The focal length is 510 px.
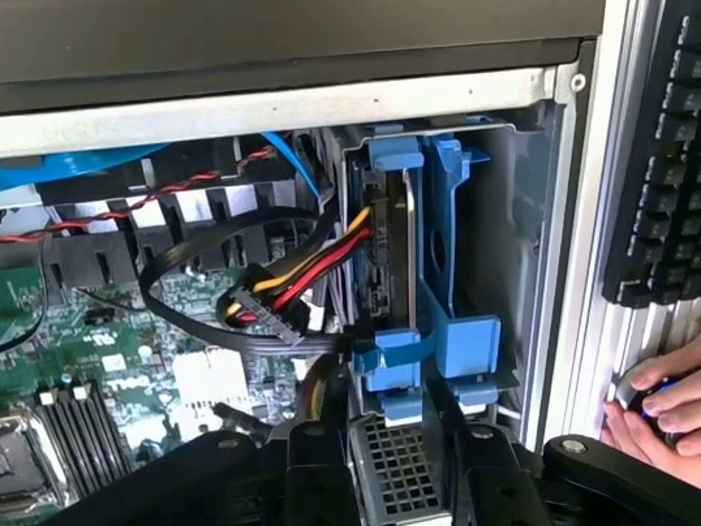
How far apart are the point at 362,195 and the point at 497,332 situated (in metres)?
0.079

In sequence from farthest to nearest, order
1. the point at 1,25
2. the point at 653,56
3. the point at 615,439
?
the point at 615,439 > the point at 653,56 > the point at 1,25

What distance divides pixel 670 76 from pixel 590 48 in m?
0.214

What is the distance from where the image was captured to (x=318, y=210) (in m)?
0.213

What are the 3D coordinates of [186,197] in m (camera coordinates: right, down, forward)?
(-0.069, -0.028, 0.214)

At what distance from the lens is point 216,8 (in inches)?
4.91

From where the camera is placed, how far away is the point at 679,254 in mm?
352

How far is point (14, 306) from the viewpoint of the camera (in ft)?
1.004

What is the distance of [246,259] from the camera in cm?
23.9

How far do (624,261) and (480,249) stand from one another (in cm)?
18.5

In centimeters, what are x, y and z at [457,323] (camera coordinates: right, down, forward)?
(4.1, 2.3, 19.8)

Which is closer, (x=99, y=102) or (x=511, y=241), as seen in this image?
(x=99, y=102)

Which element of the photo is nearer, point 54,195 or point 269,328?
point 269,328

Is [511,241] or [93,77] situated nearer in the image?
[93,77]

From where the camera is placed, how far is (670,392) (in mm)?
399

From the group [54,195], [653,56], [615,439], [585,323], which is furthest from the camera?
[615,439]

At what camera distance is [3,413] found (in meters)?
0.336

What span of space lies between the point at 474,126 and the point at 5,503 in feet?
1.354

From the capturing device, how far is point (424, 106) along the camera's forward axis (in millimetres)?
145

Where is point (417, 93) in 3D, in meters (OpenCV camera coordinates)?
(0.019, -0.048, 0.143)

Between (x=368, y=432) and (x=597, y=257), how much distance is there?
0.750 ft

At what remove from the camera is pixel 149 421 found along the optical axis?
0.360 meters

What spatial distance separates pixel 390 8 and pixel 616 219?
0.304 metres
